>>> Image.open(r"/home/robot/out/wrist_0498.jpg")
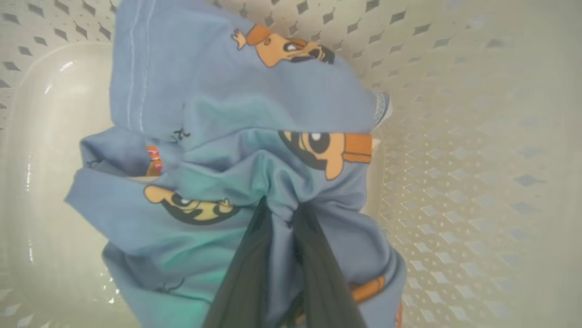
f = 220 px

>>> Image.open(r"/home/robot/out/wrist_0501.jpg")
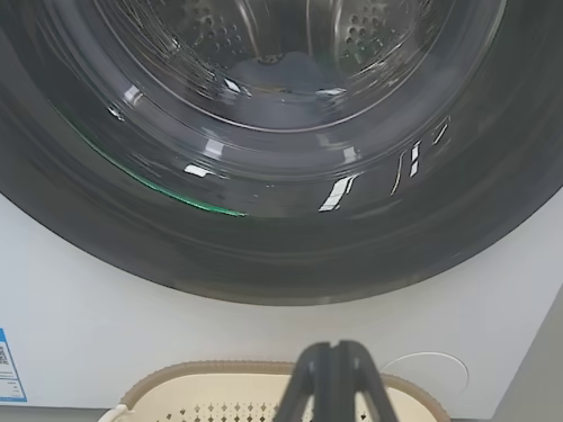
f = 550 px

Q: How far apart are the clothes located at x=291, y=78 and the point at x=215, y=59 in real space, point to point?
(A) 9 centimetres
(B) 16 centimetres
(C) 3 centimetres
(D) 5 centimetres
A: (D)
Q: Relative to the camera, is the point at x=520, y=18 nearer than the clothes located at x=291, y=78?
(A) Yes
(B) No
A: (A)
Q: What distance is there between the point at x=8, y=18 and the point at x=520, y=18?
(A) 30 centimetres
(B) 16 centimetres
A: (A)
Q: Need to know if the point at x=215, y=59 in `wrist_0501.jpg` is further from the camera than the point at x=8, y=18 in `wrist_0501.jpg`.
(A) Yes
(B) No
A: (A)
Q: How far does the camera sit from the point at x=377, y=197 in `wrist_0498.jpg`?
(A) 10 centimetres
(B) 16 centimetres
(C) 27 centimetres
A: (B)
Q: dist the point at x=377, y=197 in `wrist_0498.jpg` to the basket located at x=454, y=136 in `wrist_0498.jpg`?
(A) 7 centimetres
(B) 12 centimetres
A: (A)
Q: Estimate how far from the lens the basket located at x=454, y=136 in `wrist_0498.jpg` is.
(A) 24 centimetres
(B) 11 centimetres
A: (B)
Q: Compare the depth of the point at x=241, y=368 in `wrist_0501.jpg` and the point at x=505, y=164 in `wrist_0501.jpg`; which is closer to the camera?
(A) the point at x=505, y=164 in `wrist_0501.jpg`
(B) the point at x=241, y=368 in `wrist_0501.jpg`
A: (A)
